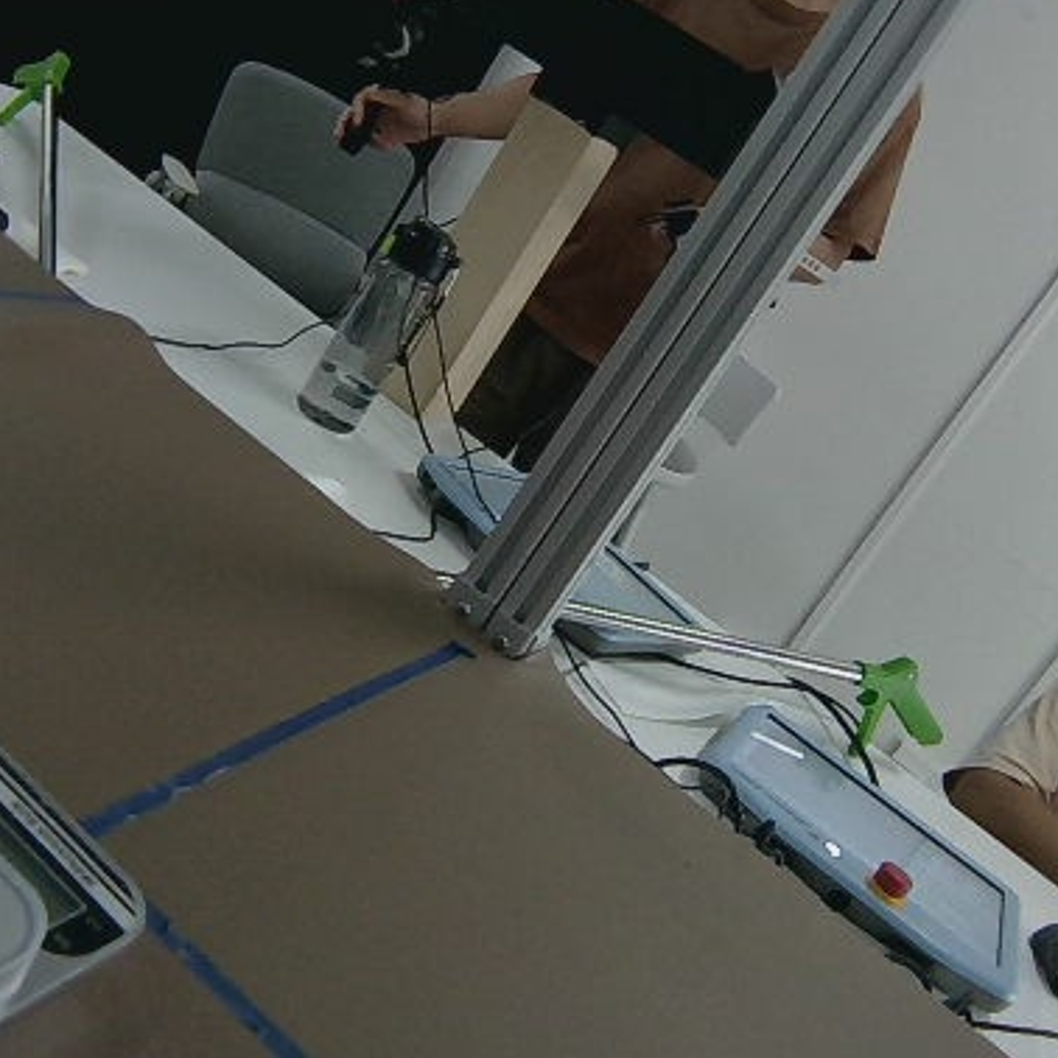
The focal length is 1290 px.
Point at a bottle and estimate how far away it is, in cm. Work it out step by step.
Pixel: (398, 292)
Endpoints: (312, 419), (441, 229)
Span in the image = sqrt((441 - 312)^2 + (419 - 229)^2) = 230 px
Real span ≈ 23.9 cm
Distance from the camera = focal length * real span / span in the image = 1290 * 23.9 / 230 = 134.0 cm
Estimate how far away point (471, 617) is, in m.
0.825
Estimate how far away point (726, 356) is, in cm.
77.4
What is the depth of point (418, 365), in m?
1.522
